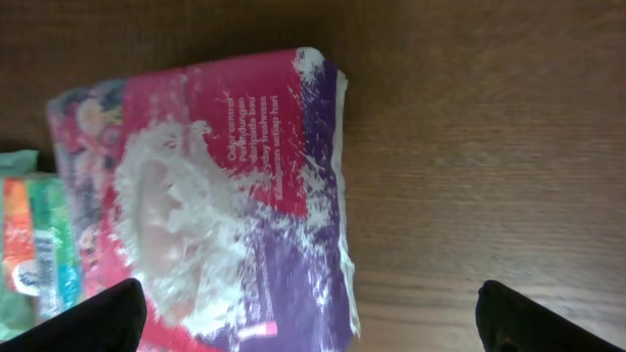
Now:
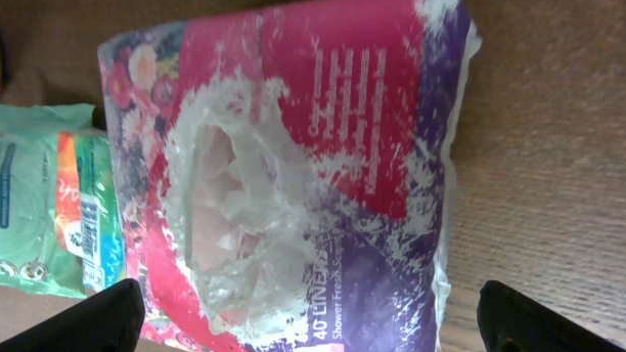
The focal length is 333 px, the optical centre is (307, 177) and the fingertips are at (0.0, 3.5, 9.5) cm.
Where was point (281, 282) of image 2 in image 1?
[220, 277]
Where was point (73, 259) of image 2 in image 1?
[22, 300]
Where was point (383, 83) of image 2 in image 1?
[277, 118]
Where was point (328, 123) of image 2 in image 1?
[242, 150]
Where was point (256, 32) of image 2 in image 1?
[182, 86]
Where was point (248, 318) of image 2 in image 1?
[196, 311]
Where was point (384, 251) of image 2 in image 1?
[295, 241]
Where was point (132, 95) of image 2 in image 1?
[82, 141]
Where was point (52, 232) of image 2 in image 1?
[0, 276]
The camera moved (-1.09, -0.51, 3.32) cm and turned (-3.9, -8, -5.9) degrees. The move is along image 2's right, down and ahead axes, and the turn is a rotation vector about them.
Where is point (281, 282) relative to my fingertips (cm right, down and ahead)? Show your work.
Match in image 1: (220, 277)
Lens distortion: small
Without the rotation = (220, 277) rotated by (3.9, 8, 5.9) degrees = (261, 244)
Shift in y = 244 - 282 = -38 px
Pixels from centre = 244 - 177 = 67 px
Depth = (focal length * move down - pixels from centre * move ahead) / shift = (333 * (-0.51) - 67 * 3.32) / (-38) = (-169.83 - 222.44) / (-38) = -392.27 / (-38) = 10.3 cm
Right of the camera = (x - centre x) * depth / focal length = (281 - 307) * 10.3 / 333 = -0.8 cm
Down from the camera = (y - centre y) * depth / focal length = (282 - 177) * 10.3 / 333 = 3.2 cm
From the fingertips = (right, down, depth) - fingertips = (-0.8, 3.2, 10.3) - (0.0, 3.5, 9.5) = (-0.8, -0.3, 0.8) cm
Between the fingers? maybe
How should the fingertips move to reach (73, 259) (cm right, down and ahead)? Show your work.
Match in image 1: (22, 300)
Lens distortion: small
Without the rotation = (22, 300) rotated by (3.9, 8, 5.9) degrees = (90, 240)
Shift in y = 240 - 259 = -19 px
Pixels from centre = 240 - 177 = 63 px
Depth = (focal length * move down - pixels from centre * move ahead) / shift = (333 * (-0.51) - 63 * 3.32) / (-19) = (-169.83 - 209.16) / (-19) = -378.99 / (-19) = 19.9 cm
Right of the camera: about -14.2 cm
Down from the camera: about 5.0 cm
From the fingertips = (right, down, depth) - fingertips = (-14.2, 5.0, 19.9) - (0.0, 3.5, 9.5) = (-14.2, 1.5, 10.4) cm
Between the fingers? no
